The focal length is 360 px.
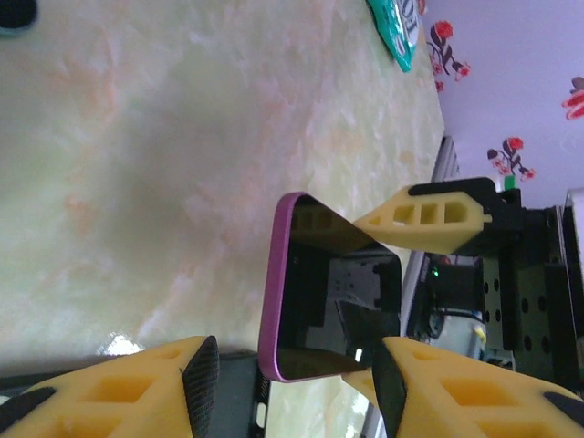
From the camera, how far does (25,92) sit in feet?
0.41

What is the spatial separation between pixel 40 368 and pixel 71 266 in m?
0.04

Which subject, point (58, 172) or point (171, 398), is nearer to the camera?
point (171, 398)

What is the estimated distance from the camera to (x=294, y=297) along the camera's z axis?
132 mm

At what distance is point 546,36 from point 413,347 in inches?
24.56

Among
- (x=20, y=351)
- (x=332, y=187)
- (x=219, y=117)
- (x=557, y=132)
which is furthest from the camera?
(x=557, y=132)

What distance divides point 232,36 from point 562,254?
0.20 meters

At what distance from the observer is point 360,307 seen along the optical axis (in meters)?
0.18

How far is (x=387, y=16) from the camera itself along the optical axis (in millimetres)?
375

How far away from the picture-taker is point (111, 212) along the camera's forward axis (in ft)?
0.48

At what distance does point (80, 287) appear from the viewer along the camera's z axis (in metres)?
0.14

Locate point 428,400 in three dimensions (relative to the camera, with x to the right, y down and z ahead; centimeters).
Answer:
(2.3, 3.1, 6.0)

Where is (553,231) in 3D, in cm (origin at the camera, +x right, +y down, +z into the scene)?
(11.7, 0.6, 15.8)

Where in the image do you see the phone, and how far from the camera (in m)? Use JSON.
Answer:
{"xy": [328, 301], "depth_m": 0.153}

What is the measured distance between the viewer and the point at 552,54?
527mm

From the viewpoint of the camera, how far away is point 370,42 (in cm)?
37.5

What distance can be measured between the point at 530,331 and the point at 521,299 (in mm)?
15

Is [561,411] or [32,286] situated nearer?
[561,411]
